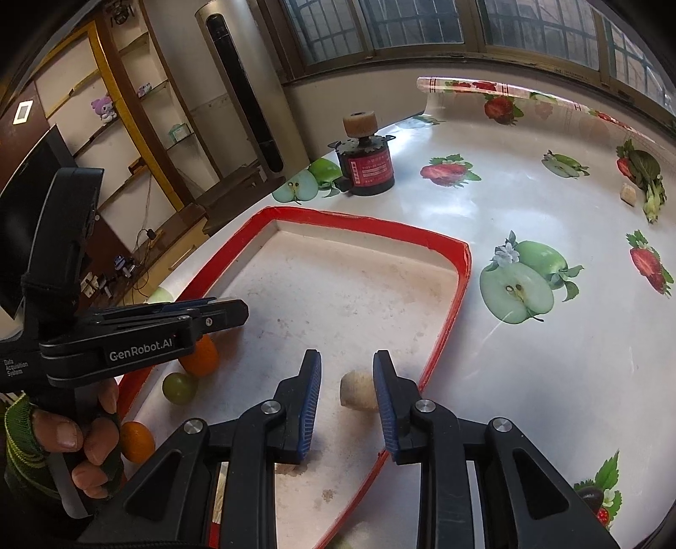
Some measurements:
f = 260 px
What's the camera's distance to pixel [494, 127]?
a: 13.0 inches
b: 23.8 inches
a
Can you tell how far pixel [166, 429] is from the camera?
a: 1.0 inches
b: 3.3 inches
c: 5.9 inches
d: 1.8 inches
c
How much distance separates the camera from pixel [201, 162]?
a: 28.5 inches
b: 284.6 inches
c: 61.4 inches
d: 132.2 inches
c
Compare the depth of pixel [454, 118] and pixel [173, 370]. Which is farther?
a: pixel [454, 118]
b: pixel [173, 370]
a
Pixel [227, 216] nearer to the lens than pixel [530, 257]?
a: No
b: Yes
a
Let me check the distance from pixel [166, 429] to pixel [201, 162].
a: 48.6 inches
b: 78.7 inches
b
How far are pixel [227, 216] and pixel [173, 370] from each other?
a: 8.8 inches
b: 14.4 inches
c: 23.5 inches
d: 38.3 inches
d
